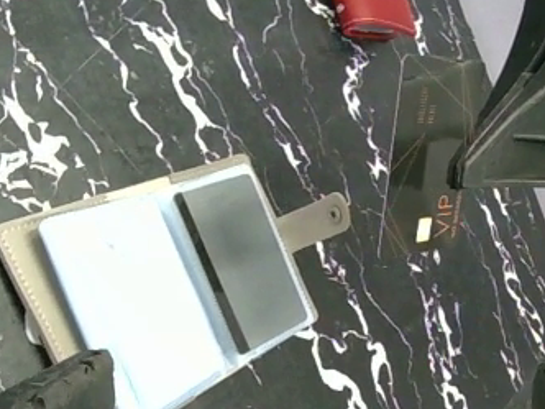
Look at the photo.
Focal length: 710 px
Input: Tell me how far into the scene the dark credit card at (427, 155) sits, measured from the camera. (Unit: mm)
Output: 305
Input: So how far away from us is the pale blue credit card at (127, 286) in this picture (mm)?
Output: 314
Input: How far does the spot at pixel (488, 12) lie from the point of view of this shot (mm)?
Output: 704
